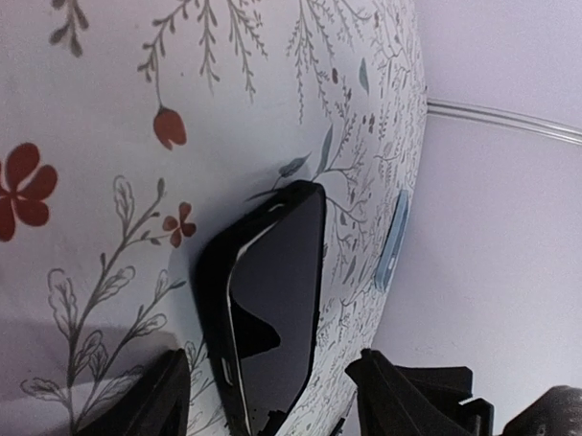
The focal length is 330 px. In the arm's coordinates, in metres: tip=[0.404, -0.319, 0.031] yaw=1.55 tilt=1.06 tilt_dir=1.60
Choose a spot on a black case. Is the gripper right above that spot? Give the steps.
Black case: at (219, 258)
Spot straight below the gripper: (227, 346)
Error right in the picture ≈ 0.005 m, after correcting for the viewing angle (in raw pixels, the point is left of the landing spot)
Error up in the picture ≈ 0.032 m
Picture right, in the arm's axes = (cos(yaw), sin(yaw)) = (cos(1.55), sin(1.55)) = (0.021, 1.000)
Picture up, in the arm's axes = (-sin(yaw), cos(yaw)) = (-1.000, 0.021)
Move = error right × picture right + error up × picture up = 0.005 × (0.021, 1.000) + 0.032 × (-1.000, 0.021) = (-0.032, 0.006) m
New position = tip + move = (0.404, -0.319) + (-0.032, 0.006) = (0.372, -0.313) m
Length of the move = √((-0.032)² + 0.006²) = 0.033 m
Lined up (within 0.02 m)? 0.033 ≥ 0.02, so no
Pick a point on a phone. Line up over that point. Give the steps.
Phone: at (259, 270)
Spot straight below the gripper: (227, 346)
Error right in the picture ≈ 0.021 m
Error up in the picture ≈ 0.019 m
Picture right, in the arm's axes = (cos(yaw), sin(yaw)) = (cos(1.55), sin(1.55)) = (0.021, 1.000)
Picture up, in the arm's axes = (-sin(yaw), cos(yaw)) = (-1.000, 0.021)
Move = error right × picture right + error up × picture up = 0.021 × (0.021, 1.000) + 0.019 × (-1.000, 0.021) = (-0.019, 0.021) m
New position = tip + move = (0.404, -0.319) + (-0.019, 0.021) = (0.385, -0.298) m
Length of the move = √((-0.019)² + 0.021²) = 0.028 m
Already lined up (within 0.02 m)? 0.028 ≥ 0.02, so no
